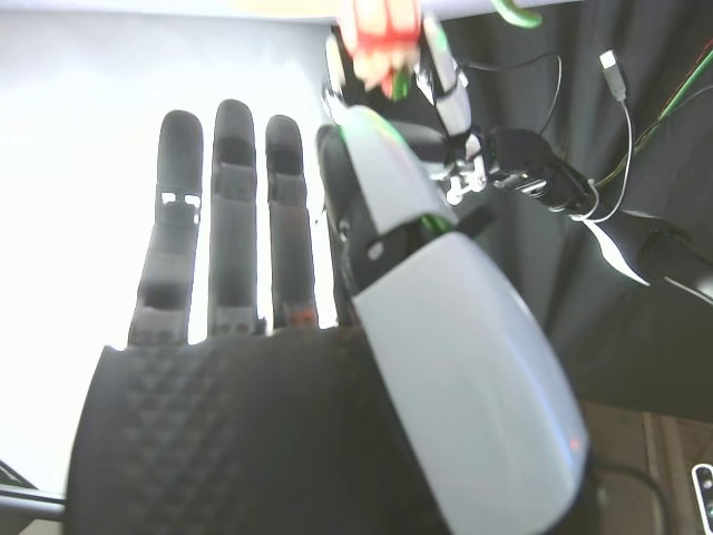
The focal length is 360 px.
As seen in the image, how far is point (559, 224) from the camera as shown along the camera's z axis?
2.612 feet

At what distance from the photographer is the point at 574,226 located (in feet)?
2.595
